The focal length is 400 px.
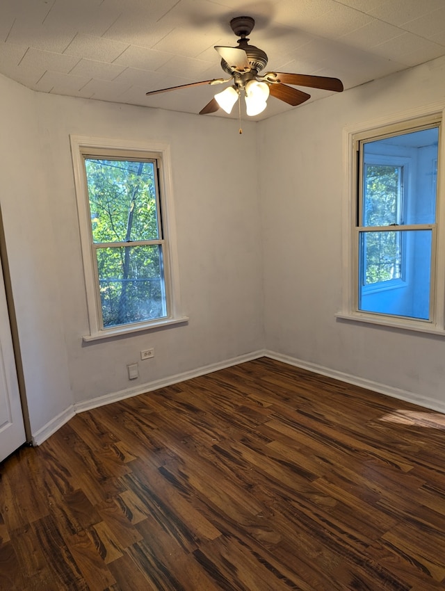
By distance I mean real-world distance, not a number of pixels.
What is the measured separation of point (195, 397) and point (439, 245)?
234 cm

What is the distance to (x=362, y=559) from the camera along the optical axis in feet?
5.83

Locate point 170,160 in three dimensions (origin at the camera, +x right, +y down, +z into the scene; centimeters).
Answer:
(-49, -125, 372)

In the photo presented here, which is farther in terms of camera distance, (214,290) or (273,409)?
(214,290)

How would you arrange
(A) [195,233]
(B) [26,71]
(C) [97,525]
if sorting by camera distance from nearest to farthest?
1. (C) [97,525]
2. (B) [26,71]
3. (A) [195,233]

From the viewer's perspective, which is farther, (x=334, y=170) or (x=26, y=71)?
(x=334, y=170)

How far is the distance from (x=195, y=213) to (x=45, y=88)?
159 centimetres

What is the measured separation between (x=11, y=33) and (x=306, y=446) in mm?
3013

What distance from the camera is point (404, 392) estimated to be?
333 cm

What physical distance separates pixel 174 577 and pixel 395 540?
3.37 feet

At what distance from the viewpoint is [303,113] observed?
3.78 metres

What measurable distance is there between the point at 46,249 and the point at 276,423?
2.20 metres

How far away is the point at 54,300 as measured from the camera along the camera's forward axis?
3160mm

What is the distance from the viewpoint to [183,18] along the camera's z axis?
2.09 m

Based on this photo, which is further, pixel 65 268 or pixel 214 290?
pixel 214 290

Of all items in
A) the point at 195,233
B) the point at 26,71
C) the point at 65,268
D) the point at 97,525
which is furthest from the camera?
the point at 195,233

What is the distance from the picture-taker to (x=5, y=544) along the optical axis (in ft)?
6.43

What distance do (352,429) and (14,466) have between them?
2.32 meters

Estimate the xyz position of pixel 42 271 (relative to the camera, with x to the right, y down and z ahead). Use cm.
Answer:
(-135, -18, 301)

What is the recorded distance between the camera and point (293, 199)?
13.2ft

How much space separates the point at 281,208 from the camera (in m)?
4.17

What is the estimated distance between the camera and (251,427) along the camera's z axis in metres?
3.01

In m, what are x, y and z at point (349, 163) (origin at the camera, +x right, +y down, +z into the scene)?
(1.10, -1.15, 3.48)
